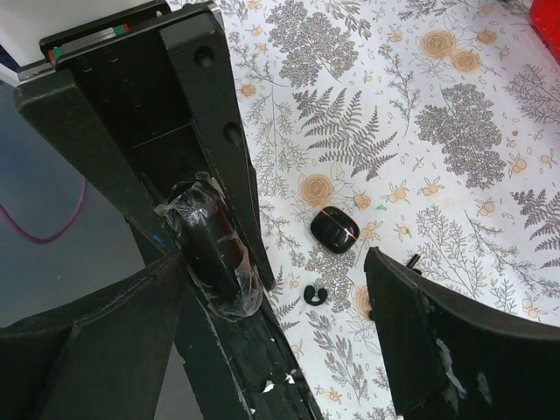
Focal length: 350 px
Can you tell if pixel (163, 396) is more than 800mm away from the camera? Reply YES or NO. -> NO.
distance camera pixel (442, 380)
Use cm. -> 7.9cm.
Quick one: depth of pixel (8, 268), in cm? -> 51.6cm.
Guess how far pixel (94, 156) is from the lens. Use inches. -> 5.2in.
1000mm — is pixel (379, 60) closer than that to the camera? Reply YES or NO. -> YES.
